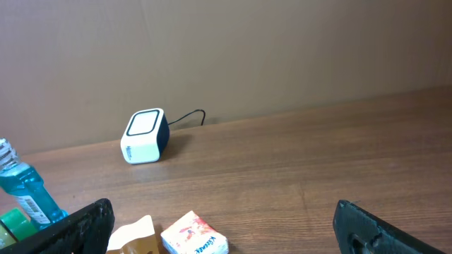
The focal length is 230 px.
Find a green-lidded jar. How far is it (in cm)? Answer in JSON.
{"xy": [18, 228], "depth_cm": 32.6}
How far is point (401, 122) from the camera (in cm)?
45.8
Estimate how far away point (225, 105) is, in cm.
62.7
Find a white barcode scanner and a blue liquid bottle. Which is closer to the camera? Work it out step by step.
White barcode scanner: at (145, 138), depth ≈ 50.4 cm
Blue liquid bottle: at (21, 180), depth ≈ 30.7 cm
Comparison: 30.7 < 50.4
Answer: blue liquid bottle
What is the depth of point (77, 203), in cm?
43.8
